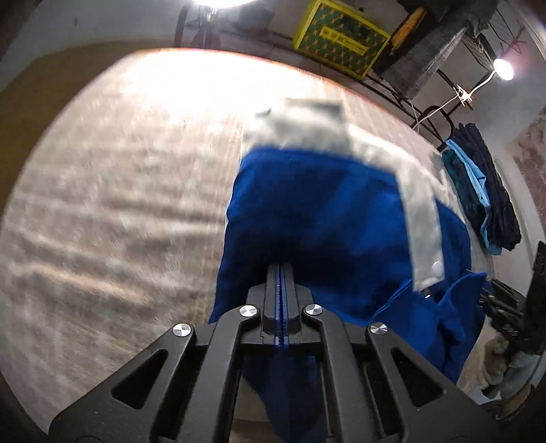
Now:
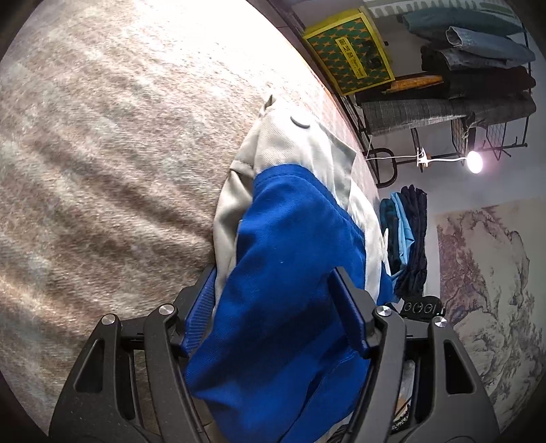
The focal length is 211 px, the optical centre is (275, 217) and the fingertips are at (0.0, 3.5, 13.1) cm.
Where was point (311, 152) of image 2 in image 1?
[276, 132]
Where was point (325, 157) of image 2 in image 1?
[300, 124]
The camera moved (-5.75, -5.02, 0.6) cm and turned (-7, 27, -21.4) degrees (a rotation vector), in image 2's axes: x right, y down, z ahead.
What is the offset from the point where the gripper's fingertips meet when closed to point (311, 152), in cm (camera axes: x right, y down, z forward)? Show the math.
Same point in image 1: (276, 132)
Lens distortion: small
With the camera's turn undone = (276, 132) rotated by (7, -27, 21.4) degrees = (211, 79)
Parallax in x = 211 - 311 = -100 px
Pixels from centre = 211 - 275 = -64 px
Depth = (focal length * move right - pixels from centre * move ahead) / parallax = (211 * (-5.75) - (-64) * 0.6) / (-100) = (-1213.25 - (-38.4)) / (-100) = -1174.85 / (-100) = 11.7 cm
Right of the camera ~ 2.1 cm
Down from the camera ~ -3.8 cm
Offset = (right, down, depth) - fingertips = (2.1, -3.8, 11.7) - (0.0, 3.5, 13.1) = (2.1, -7.3, -1.4) cm
Would closing now pinch that exact spot? no
